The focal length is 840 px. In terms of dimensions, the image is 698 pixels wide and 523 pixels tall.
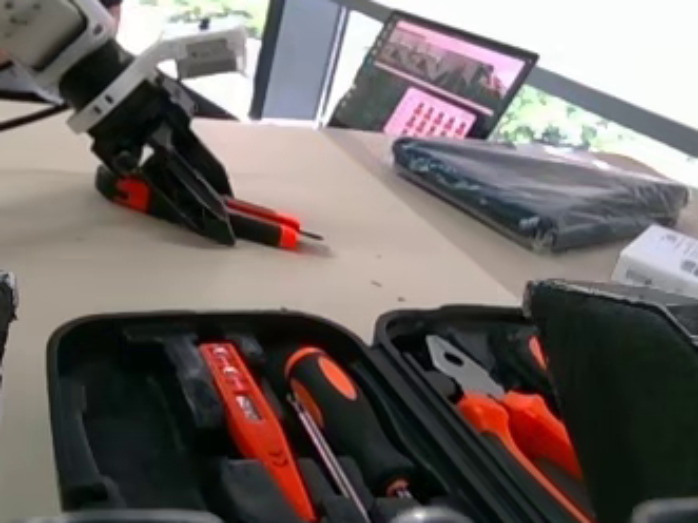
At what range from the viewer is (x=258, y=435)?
31.3 cm

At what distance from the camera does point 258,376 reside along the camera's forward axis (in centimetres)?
35.9

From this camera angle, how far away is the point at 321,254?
1.738 ft

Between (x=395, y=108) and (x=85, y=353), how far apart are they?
2.864 feet

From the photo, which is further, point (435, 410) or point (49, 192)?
point (49, 192)

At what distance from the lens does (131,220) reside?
50.1 cm

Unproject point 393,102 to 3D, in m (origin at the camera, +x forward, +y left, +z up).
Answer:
(1.159, -0.057, 0.216)

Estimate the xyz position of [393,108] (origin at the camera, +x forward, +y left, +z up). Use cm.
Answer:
(115.8, -5.7, 20.7)

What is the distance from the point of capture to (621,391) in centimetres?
8.6

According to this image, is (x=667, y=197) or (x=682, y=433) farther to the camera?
(x=667, y=197)

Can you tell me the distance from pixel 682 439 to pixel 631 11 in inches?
39.60

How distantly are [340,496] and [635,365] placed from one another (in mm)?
222

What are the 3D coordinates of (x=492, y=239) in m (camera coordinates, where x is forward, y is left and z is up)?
(0.638, -0.103, 0.016)

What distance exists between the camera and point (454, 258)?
1.911ft

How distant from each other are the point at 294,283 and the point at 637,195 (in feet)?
1.215

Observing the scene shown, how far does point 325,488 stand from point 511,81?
0.811 meters

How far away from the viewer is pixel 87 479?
255 mm

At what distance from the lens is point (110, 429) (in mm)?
306

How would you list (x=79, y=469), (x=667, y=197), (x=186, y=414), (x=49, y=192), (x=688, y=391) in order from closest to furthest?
(x=688, y=391)
(x=79, y=469)
(x=186, y=414)
(x=49, y=192)
(x=667, y=197)

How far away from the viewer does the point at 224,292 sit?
0.448 meters

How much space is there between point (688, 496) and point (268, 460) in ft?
0.786

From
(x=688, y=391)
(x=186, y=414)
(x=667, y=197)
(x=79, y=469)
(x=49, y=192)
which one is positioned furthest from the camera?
(x=667, y=197)

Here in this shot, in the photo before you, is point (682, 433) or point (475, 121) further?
point (475, 121)
